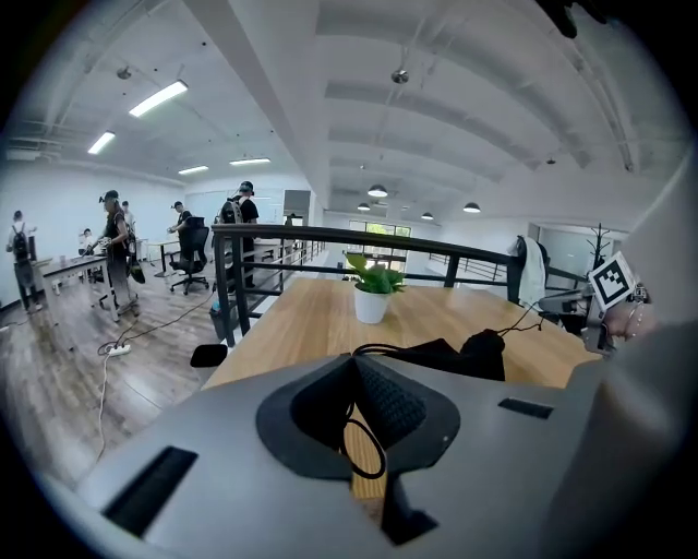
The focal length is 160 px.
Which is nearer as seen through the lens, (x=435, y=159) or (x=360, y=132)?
(x=360, y=132)

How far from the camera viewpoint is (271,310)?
0.466 meters

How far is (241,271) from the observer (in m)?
0.944

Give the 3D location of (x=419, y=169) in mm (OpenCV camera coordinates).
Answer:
(2138, -3251, 4365)

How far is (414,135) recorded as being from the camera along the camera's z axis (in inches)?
122.16

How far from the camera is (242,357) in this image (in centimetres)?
27.1

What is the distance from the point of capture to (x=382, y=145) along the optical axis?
3.655m

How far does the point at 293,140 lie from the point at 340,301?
2.267 metres

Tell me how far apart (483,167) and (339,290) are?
5.754 m

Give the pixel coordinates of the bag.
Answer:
(458, 355)

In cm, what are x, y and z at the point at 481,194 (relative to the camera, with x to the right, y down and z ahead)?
(460.1, -281.1, 453.0)

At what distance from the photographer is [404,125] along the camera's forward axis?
2.821m

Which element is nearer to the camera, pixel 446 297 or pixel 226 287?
pixel 446 297

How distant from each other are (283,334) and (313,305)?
0.596ft

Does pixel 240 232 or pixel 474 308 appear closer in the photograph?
pixel 474 308

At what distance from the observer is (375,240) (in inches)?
35.77

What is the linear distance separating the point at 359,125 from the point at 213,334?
15.325 feet

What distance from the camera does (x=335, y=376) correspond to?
0.289 feet
